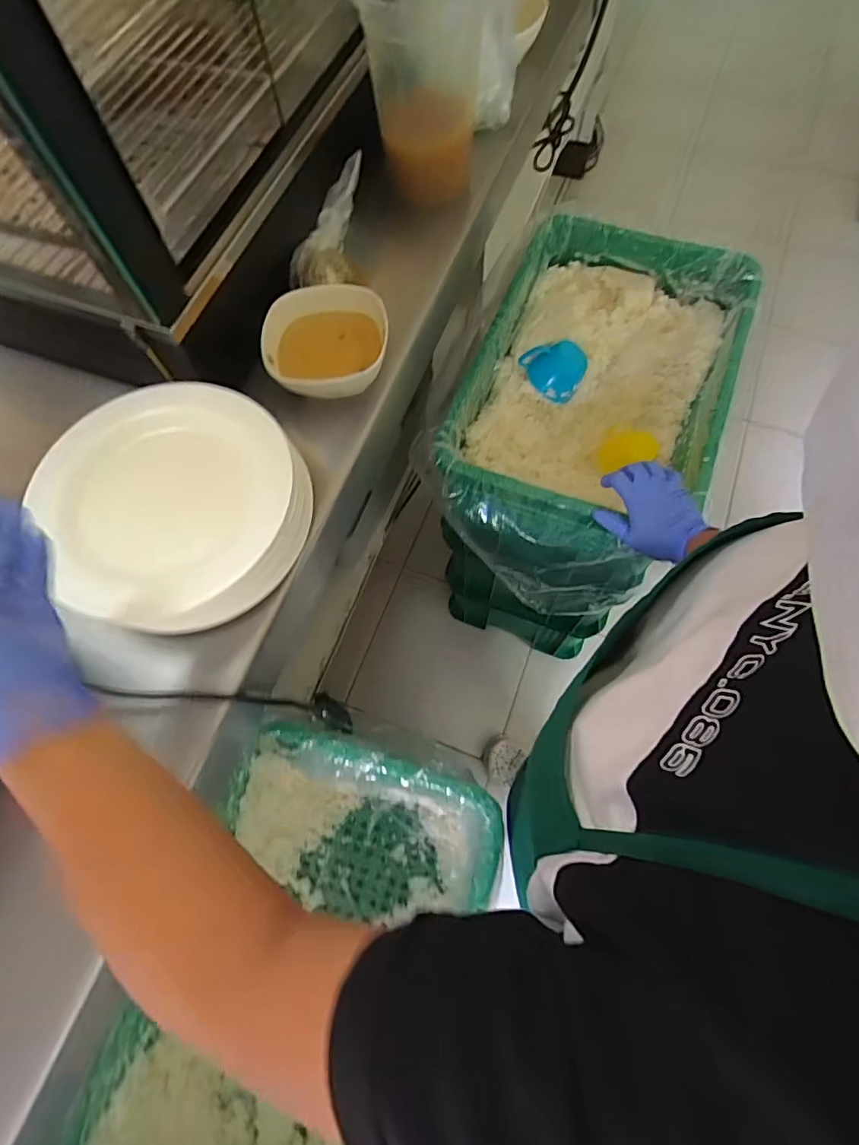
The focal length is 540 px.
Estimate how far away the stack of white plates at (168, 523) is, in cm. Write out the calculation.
Edges: (23, 505), (313, 505)
True span ≈ 28.4 cm
Span in pixels = 313 - 23 = 290 px
Depth = focal length * true span / span in pixels = 540 * 28.4 / 290 = 52.9 cm
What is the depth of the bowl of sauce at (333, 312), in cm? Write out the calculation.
Edges: (260, 341), (387, 341)
True span ≈ 14.5 cm
Span in pixels = 387 - 260 = 127 px
Depth = focal length * true span / span in pixels = 540 * 14.5 / 127 = 61.7 cm
